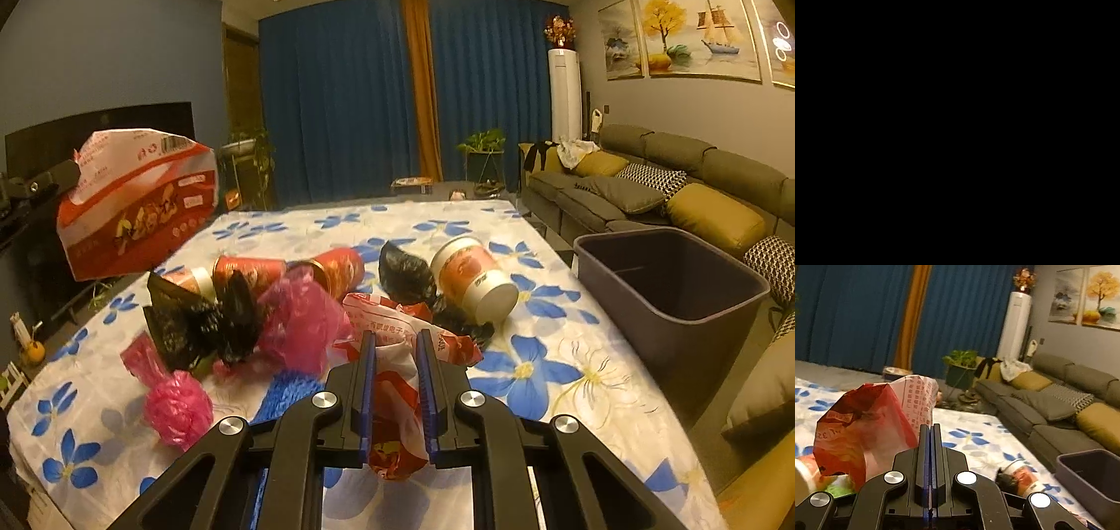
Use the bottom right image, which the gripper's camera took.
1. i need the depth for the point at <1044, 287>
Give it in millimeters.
3264 mm
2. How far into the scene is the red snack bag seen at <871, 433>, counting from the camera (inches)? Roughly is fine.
6 in
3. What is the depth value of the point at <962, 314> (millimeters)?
3451 mm
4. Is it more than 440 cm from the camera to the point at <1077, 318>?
nope
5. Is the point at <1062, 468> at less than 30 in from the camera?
yep
